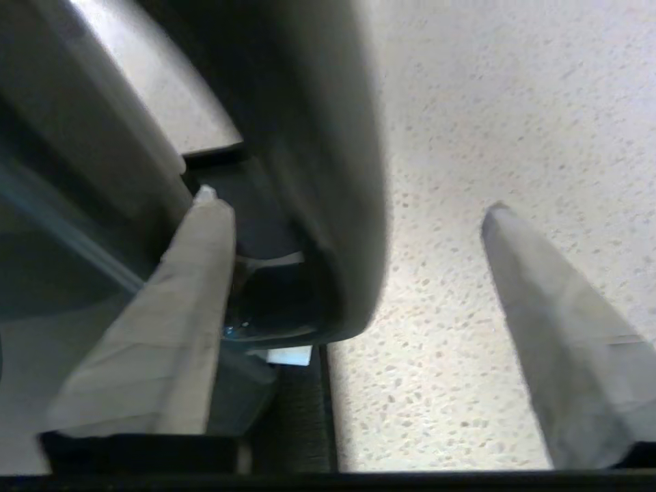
Guess how far the surface at (412,433) is from the lens.
Depth: 0.211 m.

From this vantage point, how far off is the surface at (537,207)?
0.249 m or so.

Am I right that the surface at (555,158) is closer to the camera than the surface at (599,20), or not? Write 1 for yes and 0 for no.
1

How much distance lies between the surface at (398,80) and the surface at (414,179), point to point?
~0.077 m

